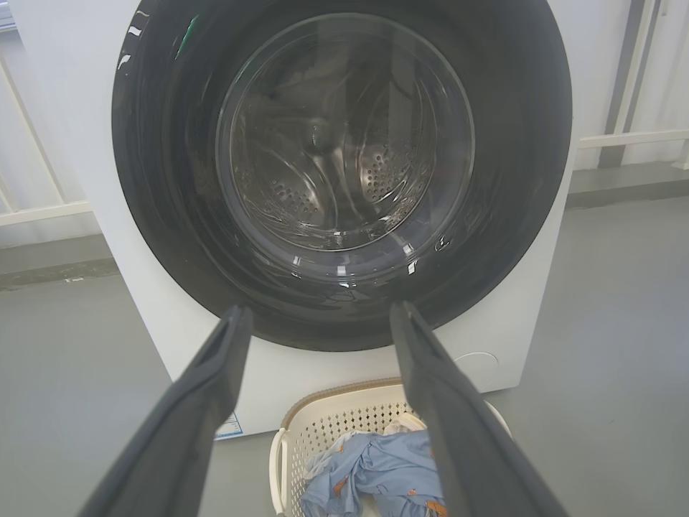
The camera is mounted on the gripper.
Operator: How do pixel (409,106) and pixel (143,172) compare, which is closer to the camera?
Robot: That's pixel (143,172).
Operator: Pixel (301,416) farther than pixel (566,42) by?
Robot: About 13.8 cm.
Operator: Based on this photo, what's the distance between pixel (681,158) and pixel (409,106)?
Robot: It comes to 167.3 cm.
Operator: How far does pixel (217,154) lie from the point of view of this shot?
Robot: Maybe 38.1 cm.
